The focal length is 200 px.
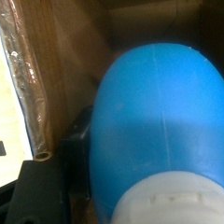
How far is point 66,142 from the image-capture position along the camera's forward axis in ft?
0.237

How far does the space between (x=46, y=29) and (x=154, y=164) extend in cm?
5.5

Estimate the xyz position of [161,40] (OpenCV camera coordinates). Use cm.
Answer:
(5.2, -7.4, 20.6)

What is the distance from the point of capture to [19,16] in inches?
2.60

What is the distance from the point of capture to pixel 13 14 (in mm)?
65

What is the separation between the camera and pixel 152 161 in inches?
2.44

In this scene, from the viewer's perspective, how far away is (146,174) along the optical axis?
0.203 feet

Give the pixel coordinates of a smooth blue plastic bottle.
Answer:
(167, 135)

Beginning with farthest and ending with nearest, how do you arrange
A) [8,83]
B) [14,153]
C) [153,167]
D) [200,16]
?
1. [14,153]
2. [8,83]
3. [200,16]
4. [153,167]

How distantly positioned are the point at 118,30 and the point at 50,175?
18.1 cm

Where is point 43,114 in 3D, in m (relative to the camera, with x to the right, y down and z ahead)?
(-0.021, 0.001, 0.066)

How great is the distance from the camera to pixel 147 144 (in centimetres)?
6.3

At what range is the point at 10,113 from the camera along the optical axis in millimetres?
283

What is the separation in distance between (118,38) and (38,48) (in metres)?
0.163

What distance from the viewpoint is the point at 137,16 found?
20.4 cm

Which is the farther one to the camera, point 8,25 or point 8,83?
point 8,83

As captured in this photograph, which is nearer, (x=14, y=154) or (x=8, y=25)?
(x=8, y=25)

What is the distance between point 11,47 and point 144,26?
0.167 meters
